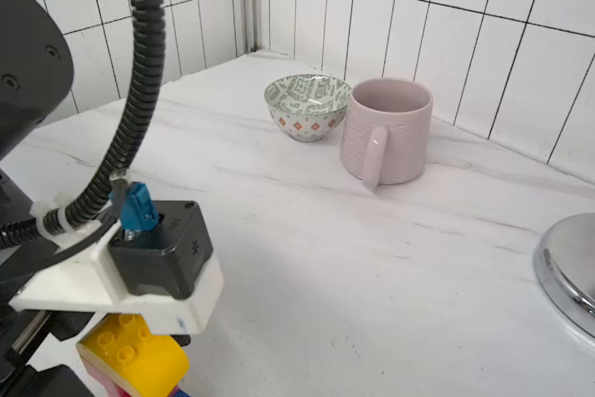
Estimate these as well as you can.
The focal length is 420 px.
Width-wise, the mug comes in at 3.6 inches.
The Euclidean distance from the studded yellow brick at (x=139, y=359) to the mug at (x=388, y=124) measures 13.1 inches.
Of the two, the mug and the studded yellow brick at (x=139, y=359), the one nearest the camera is the studded yellow brick.
